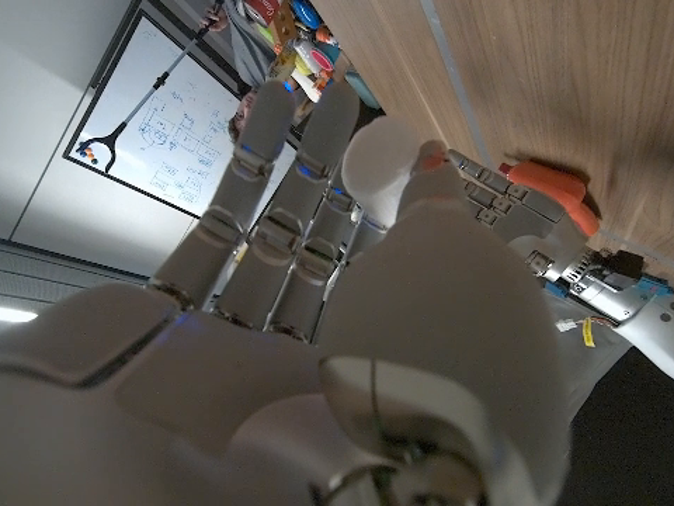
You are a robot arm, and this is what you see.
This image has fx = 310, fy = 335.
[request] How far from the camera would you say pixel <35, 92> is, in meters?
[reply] About 1.623 meters from the camera.
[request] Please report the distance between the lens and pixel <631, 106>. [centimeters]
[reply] Estimated at 30.1 centimeters.
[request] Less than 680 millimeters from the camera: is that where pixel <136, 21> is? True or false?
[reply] false
